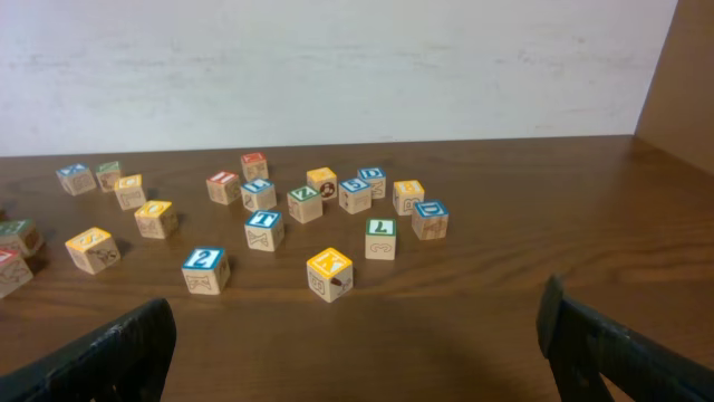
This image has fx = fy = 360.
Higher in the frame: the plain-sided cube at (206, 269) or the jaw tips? The plain-sided cube at (206, 269).
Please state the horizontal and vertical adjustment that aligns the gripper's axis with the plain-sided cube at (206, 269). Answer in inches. Left: 5.0 inches, down: 4.4 inches.
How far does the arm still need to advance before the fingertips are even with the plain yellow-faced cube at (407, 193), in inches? Around 12.3 inches.
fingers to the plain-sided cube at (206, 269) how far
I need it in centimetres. Around 25.2 centimetres.
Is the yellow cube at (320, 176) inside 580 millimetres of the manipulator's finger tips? Yes.
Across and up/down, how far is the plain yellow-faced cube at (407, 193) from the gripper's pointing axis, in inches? Right: 2.4 inches, down: 3.8 inches.
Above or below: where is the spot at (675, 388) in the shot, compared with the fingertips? Below.
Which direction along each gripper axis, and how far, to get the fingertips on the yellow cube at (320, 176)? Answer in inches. Left: 1.7 inches, down: 3.6 inches, forward: 13.8 inches.
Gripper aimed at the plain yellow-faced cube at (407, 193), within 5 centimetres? No.
